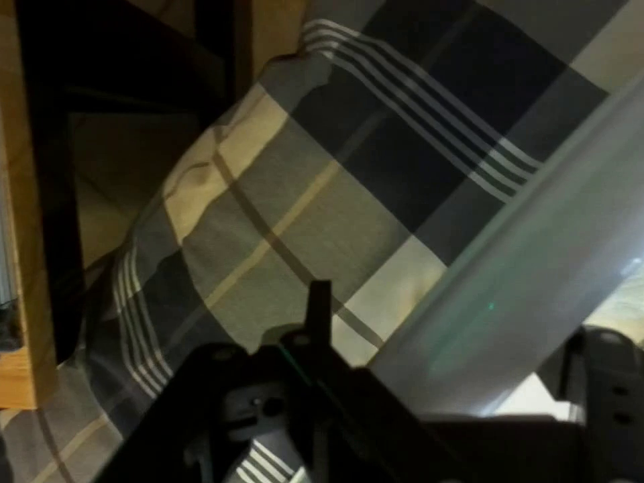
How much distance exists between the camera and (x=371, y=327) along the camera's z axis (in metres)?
0.38

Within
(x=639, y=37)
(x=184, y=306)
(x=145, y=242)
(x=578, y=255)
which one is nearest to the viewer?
(x=578, y=255)

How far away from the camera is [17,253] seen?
0.35 m

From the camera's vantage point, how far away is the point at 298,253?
374mm

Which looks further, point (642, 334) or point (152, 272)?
point (152, 272)

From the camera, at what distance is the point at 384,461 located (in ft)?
0.24

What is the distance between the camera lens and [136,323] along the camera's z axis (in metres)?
0.43

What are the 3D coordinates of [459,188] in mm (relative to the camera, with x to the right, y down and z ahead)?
(99, -38, 352)

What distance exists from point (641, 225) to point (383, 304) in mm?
256

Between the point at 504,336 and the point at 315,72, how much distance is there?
0.987ft

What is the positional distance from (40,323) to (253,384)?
13.62 inches

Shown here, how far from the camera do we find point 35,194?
377 mm

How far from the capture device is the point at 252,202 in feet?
1.27

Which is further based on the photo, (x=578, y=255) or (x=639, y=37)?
(x=639, y=37)

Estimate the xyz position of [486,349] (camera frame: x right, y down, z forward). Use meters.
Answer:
(0.046, 0.030, 0.136)

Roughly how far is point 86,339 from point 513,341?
42.8cm

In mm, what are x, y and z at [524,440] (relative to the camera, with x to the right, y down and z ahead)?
(37, 37, 89)

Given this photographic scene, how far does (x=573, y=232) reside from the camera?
127mm

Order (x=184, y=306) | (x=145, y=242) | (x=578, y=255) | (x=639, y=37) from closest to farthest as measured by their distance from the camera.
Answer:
(x=578, y=255) < (x=639, y=37) < (x=184, y=306) < (x=145, y=242)

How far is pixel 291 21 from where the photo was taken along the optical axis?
0.89 metres

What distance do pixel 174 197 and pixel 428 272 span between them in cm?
23.9

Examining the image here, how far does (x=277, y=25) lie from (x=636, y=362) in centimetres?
89.8

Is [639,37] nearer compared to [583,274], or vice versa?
[583,274]
